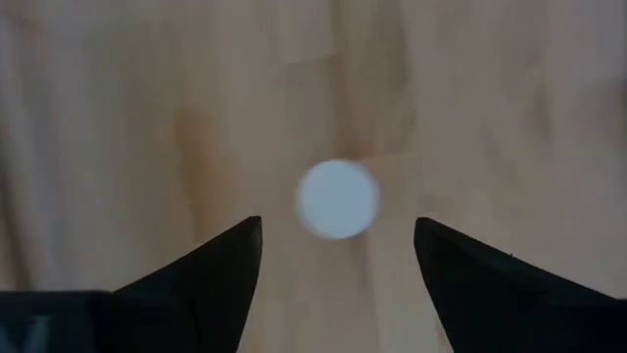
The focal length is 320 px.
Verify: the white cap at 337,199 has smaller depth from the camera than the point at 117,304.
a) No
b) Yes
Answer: a) No
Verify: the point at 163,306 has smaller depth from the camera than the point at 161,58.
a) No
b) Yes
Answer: b) Yes
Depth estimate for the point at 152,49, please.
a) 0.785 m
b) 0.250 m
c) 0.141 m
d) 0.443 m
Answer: b) 0.250 m
